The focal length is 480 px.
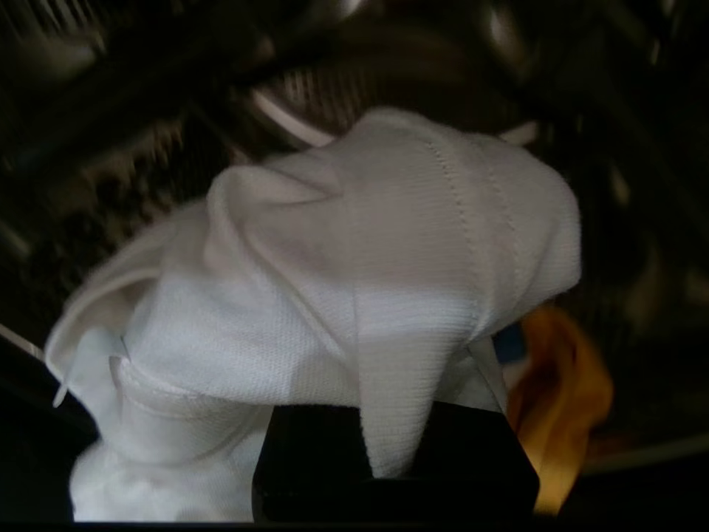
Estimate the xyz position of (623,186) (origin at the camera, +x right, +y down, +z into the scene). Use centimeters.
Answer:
(21.3, -6.3, 39.1)

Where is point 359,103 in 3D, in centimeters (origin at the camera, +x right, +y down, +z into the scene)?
(0.3, -19.2, 56.1)

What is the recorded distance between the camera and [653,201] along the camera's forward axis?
1.132 feet

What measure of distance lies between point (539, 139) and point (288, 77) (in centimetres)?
29.0

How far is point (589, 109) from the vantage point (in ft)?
1.503

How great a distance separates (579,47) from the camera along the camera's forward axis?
45.6 centimetres

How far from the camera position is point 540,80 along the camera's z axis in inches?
19.37

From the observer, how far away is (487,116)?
0.528 meters

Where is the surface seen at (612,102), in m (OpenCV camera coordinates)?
(0.222, -0.142, 0.424)

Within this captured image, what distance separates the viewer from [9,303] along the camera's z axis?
23.5 centimetres

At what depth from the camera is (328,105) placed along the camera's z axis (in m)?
0.569

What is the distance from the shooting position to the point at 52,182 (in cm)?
34.9

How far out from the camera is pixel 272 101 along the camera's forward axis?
1.855ft
